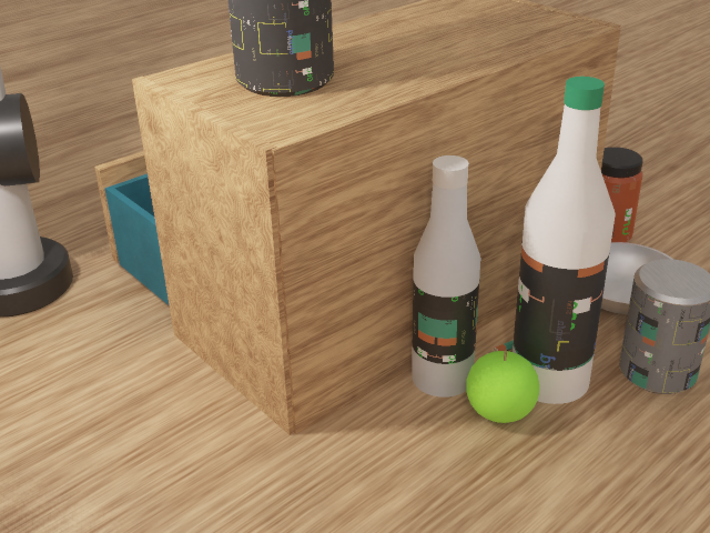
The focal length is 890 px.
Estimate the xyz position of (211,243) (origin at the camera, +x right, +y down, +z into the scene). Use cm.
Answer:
(-12.7, -2.0, 78.3)

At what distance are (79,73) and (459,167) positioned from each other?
109.3 cm

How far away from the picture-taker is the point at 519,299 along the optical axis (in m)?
0.81

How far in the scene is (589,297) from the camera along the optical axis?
2.526 ft

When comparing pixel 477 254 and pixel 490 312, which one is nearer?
pixel 477 254

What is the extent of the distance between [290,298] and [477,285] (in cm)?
17.7

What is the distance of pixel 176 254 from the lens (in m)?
0.85

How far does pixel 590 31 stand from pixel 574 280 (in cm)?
27.4

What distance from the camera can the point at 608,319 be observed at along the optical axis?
3.088 feet

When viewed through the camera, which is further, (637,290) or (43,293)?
(43,293)

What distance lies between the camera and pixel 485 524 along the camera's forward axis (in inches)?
27.95

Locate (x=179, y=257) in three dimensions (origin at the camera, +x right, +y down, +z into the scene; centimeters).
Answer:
(-16.8, -0.9, 85.0)

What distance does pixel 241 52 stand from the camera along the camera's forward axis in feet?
2.40

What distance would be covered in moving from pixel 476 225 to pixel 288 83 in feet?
0.79

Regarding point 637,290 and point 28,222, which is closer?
point 637,290

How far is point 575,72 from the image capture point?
33.90 inches

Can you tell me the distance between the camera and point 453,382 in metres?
0.83
